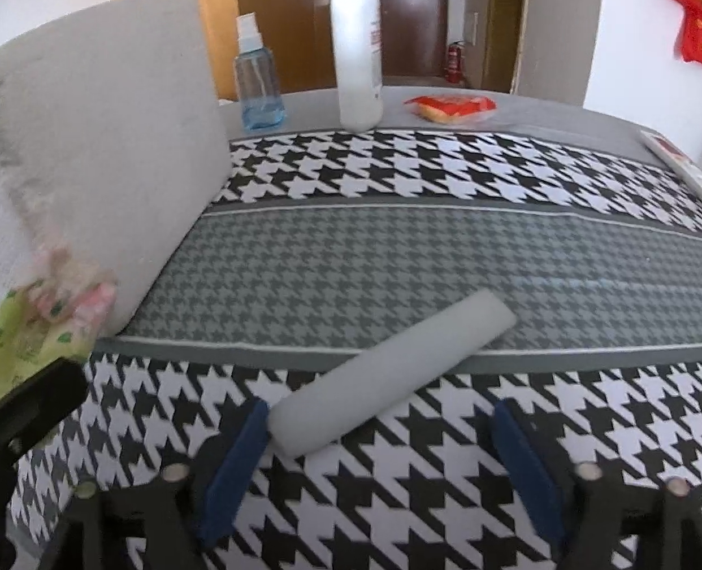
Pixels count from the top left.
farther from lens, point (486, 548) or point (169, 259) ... Point (169, 259)
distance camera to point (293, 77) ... 165.0 cm
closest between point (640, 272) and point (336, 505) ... Point (336, 505)
